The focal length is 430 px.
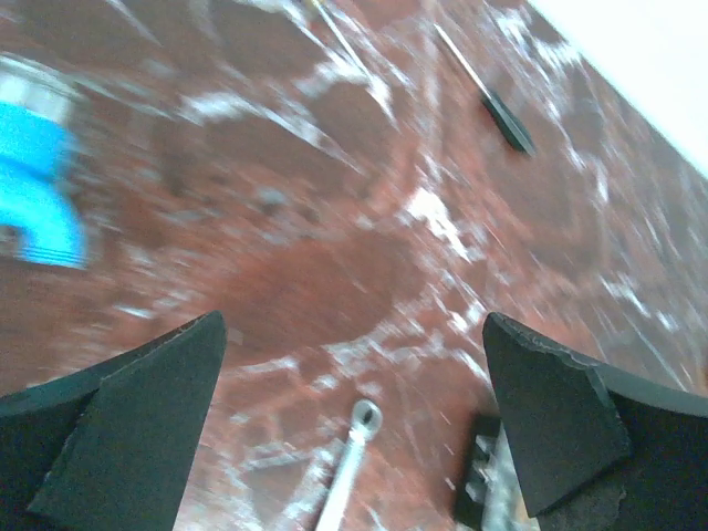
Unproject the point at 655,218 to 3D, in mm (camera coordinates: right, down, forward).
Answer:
(403, -65, 576)

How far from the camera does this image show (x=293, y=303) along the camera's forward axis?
269 mm

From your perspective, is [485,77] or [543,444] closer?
[543,444]

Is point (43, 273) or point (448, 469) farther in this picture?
point (448, 469)

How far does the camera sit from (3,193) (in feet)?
0.564

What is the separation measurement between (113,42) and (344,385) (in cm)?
23.8

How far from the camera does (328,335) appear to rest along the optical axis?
280 mm

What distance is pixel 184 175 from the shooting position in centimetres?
24.2

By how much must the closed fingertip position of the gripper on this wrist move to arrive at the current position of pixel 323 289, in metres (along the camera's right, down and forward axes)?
(-0.015, -0.003, 0.132)

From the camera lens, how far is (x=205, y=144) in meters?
0.250

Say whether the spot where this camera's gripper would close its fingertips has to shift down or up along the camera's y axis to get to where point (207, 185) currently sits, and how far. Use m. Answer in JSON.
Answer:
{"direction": "up", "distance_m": 0.065}

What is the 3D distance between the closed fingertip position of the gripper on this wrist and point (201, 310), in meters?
0.118

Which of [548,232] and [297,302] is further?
[548,232]

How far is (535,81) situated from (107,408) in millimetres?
501

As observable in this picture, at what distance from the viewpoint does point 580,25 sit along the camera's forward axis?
0.518 metres

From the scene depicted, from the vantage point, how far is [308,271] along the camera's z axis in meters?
0.277

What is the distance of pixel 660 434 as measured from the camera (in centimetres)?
6.4

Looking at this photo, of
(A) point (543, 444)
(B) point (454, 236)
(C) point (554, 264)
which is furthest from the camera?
(C) point (554, 264)

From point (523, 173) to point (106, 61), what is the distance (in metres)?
0.355

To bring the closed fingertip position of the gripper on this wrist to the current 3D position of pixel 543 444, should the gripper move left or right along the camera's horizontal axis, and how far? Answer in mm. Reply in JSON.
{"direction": "right", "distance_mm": 52}

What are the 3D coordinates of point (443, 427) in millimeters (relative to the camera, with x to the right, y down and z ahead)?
(65, 120, 323)

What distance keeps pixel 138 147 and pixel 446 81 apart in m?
0.265

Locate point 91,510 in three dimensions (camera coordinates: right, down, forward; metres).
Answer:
(-0.048, 0.044, 0.078)

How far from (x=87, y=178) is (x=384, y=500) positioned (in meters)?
0.262

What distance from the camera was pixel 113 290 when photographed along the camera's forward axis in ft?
0.708

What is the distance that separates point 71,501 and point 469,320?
0.315m

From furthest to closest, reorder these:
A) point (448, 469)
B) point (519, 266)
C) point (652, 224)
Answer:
point (652, 224)
point (519, 266)
point (448, 469)
